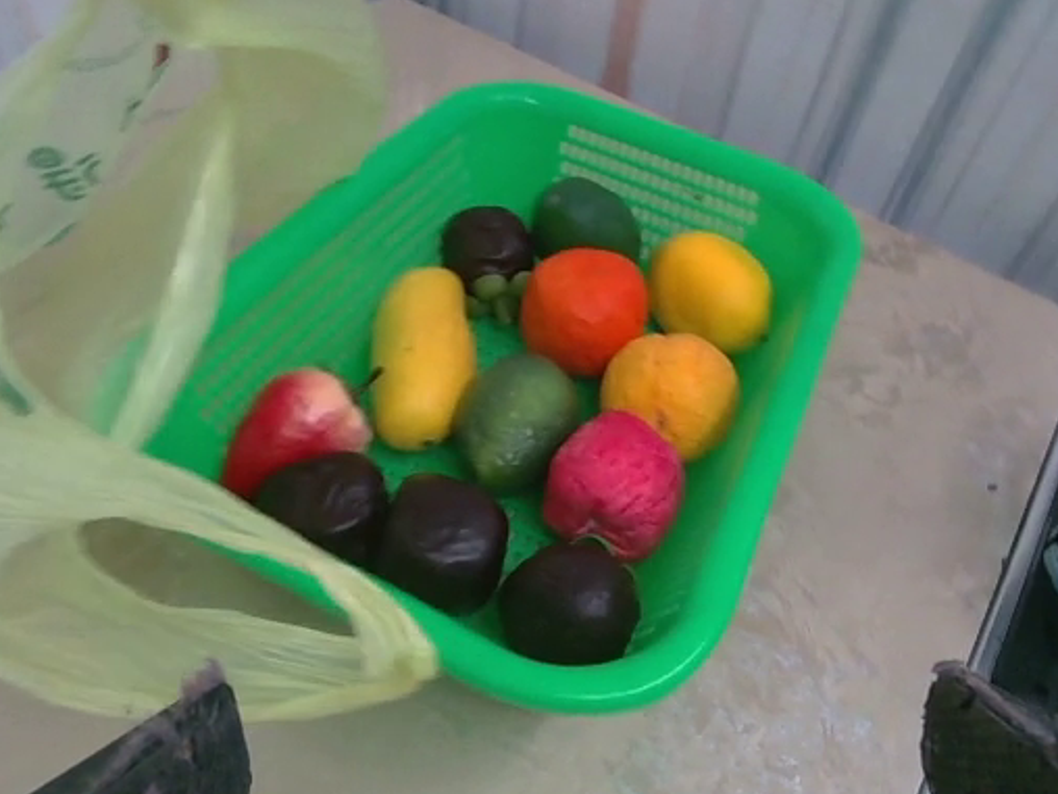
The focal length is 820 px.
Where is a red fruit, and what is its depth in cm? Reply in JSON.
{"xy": [615, 474], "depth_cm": 36.3}
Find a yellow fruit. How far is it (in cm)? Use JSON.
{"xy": [675, 380], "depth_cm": 40.6}
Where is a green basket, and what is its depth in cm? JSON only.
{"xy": [490, 144], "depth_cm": 52.2}
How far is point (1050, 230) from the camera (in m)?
0.643
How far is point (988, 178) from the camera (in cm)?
64.8
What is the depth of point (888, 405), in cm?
51.4
